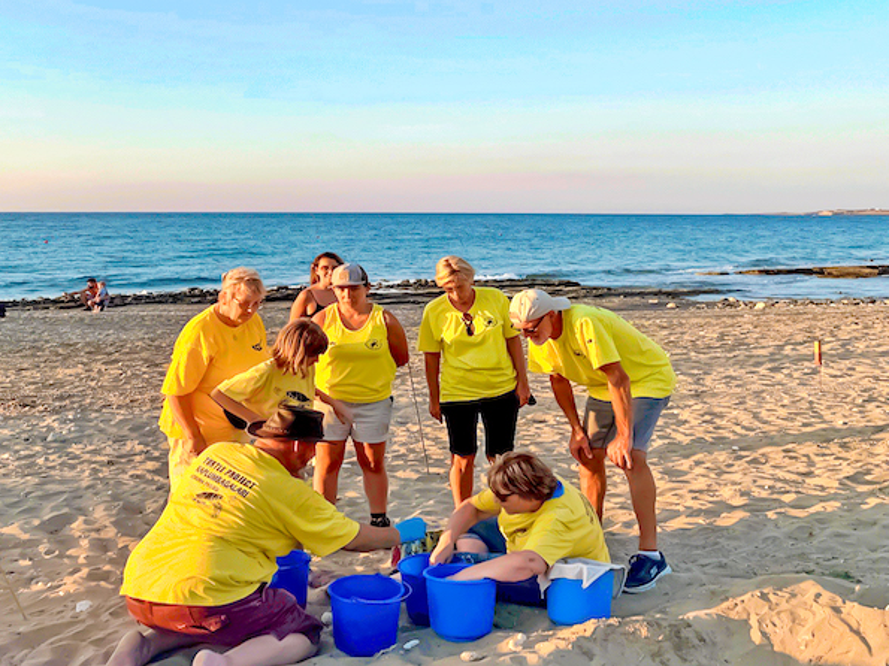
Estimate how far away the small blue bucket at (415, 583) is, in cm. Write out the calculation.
Edge pixels: (417, 553), (417, 625)
Real size ≈ 34.3 cm
Apparent size = 625 - 553 = 72 px
Focal length ≈ 780 px
Depth = focal length * real size / apparent size = 780 * 34.3 / 72 = 371.6 cm
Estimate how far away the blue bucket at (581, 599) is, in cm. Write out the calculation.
Edge pixels: (545, 595), (613, 595)
Real size ≈ 29.8 cm
Apparent size = 613 - 545 = 68 px
Depth = focal length * real size / apparent size = 780 * 29.8 / 68 = 341.8 cm
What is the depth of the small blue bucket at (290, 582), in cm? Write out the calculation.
Edge pixels: (305, 551), (299, 605)
Real size ≈ 26.8 cm
Apparent size = sqrt((305 - 299)^2 + (605 - 551)^2) = 54 px
Depth = focal length * real size / apparent size = 780 * 26.8 / 54 = 387.1 cm
